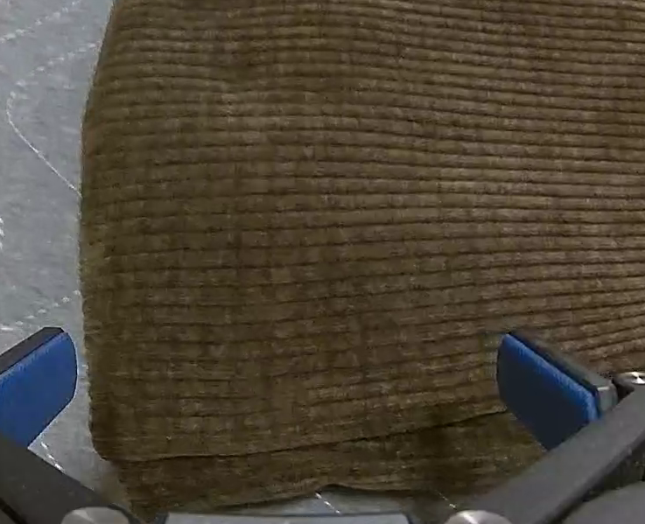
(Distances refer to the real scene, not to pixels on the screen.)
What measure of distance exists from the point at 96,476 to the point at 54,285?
0.323 ft

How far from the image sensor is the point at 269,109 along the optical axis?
27.9 centimetres

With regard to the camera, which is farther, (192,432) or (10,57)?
(10,57)

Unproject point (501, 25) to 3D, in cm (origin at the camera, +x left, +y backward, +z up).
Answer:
(-9.4, -31.8, 12.0)

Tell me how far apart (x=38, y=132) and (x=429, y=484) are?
10.78 inches

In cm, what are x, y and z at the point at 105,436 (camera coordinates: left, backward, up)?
(8.4, -24.4, -7.0)

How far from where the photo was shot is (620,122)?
0.316 metres

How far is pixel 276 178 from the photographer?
27.0 cm

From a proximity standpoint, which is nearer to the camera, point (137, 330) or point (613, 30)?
point (137, 330)

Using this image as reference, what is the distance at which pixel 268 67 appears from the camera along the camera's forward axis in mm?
286

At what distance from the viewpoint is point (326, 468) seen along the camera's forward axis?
0.268 meters

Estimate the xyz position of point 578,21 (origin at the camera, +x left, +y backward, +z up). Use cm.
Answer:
(-14.2, -32.6, 12.8)

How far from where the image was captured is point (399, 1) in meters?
0.309

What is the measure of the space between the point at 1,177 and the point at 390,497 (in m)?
0.258

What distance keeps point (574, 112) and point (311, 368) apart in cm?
18.4

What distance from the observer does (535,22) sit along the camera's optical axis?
12.66 inches

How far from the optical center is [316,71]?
290 mm

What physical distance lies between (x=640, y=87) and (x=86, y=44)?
32.5 centimetres

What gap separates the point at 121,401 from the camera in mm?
242

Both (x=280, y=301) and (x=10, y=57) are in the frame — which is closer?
(x=280, y=301)
